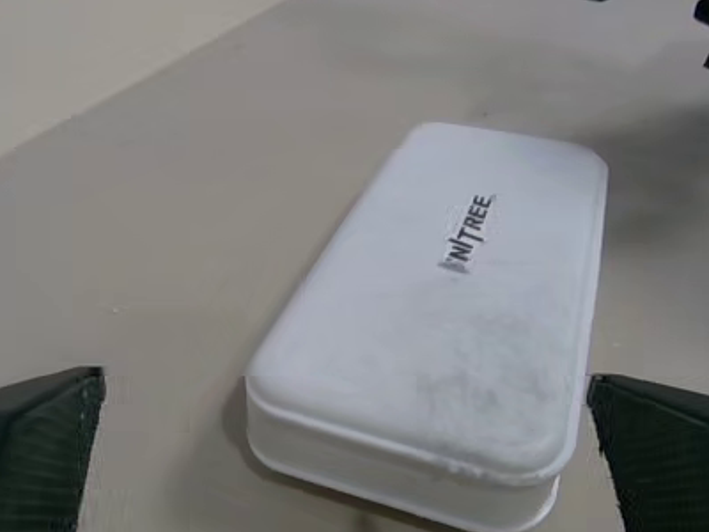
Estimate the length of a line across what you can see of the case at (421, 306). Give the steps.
Real span: about 8.4 cm
Edge pixels: (308, 271), (587, 359)
Span in the image = sqrt((587 - 308)^2 + (359 - 271)^2) = 293 px
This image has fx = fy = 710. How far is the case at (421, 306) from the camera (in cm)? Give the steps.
Distance from the camera = focal length * real span / span in the image = 710 * 8.4 / 293 = 20.4 cm
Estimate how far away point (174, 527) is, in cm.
16.8
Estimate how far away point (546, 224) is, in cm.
24.0
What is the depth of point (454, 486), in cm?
16.4
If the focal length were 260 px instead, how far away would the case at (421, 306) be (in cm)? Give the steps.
Distance from the camera = focal length * real span / span in the image = 260 * 8.4 / 293 = 7.5 cm
